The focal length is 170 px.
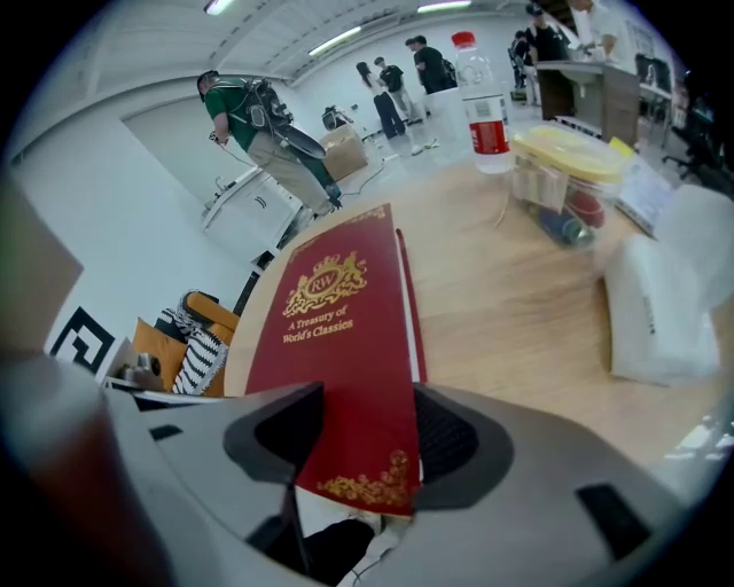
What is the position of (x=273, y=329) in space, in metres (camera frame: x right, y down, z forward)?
(-0.102, 0.034, 0.170)

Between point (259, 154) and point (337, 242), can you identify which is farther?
point (259, 154)

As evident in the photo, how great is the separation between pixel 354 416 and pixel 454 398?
6.6 cm

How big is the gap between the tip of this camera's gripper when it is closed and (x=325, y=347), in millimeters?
41

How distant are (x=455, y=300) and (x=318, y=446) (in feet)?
0.540

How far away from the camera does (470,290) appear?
0.149m

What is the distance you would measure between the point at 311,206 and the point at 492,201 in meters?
1.534

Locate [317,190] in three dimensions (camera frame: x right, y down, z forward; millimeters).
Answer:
(-440, -902, 1298)

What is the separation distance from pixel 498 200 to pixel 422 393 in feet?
0.848

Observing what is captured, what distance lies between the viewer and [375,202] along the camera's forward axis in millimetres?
329

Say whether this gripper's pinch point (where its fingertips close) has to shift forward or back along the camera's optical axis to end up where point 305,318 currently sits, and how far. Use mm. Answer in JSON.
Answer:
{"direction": "forward", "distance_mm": 54}

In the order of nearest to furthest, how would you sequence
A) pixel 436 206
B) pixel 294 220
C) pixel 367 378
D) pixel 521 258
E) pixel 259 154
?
pixel 367 378 → pixel 521 258 → pixel 436 206 → pixel 259 154 → pixel 294 220

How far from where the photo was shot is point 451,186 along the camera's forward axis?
0.247 m

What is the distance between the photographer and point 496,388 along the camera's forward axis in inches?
3.92

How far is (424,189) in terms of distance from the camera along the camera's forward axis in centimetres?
27.5

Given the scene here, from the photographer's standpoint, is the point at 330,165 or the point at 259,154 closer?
the point at 259,154

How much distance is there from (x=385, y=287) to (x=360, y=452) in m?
0.120

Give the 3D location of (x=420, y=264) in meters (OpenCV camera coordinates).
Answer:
(0.059, -0.038, 0.193)

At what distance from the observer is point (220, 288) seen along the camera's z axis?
132.0 centimetres

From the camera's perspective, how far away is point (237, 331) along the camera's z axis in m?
0.330

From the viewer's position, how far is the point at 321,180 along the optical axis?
1.861 meters

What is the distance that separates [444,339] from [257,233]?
5.443 feet

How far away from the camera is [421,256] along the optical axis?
0.651 ft

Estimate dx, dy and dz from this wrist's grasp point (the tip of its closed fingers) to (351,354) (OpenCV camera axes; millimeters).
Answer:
(-6, -11, 16)

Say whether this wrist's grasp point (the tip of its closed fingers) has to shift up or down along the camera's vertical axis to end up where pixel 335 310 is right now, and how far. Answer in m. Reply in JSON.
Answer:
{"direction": "up", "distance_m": 0.042}

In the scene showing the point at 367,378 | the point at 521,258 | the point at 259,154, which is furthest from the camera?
the point at 259,154

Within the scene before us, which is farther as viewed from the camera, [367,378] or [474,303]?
[474,303]
